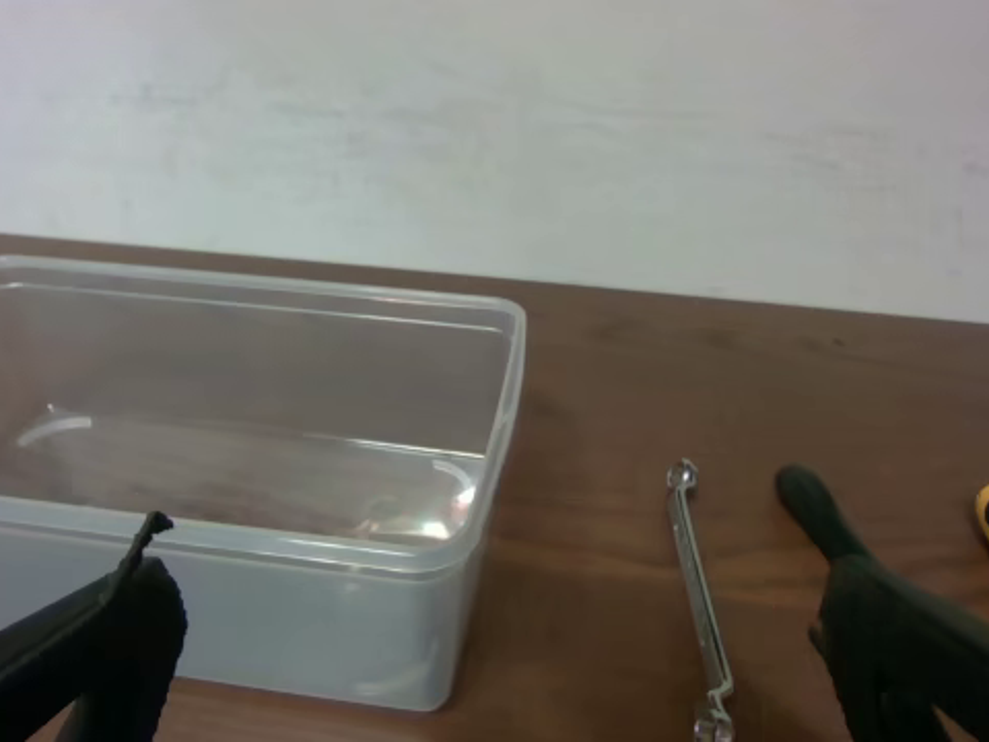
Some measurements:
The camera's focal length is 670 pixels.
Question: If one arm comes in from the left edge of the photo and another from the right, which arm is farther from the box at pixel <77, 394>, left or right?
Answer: right

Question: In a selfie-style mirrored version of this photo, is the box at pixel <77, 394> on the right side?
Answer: yes

